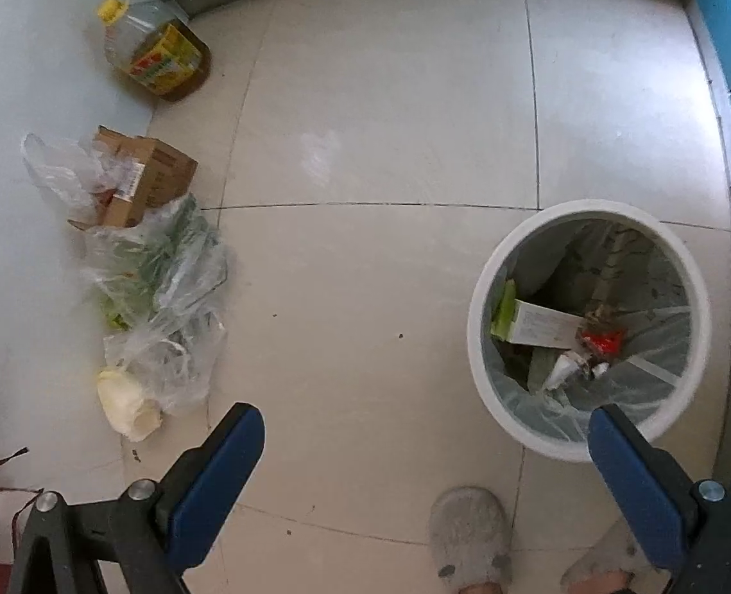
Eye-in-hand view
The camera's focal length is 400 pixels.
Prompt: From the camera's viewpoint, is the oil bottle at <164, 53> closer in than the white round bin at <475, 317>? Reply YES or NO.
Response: NO

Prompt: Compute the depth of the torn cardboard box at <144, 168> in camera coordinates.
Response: approximately 0.624 m

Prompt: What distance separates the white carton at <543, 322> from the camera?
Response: approximately 0.413 m

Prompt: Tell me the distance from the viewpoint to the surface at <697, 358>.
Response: approximately 0.273 m

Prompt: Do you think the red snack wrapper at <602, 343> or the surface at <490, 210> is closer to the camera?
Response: the red snack wrapper at <602, 343>

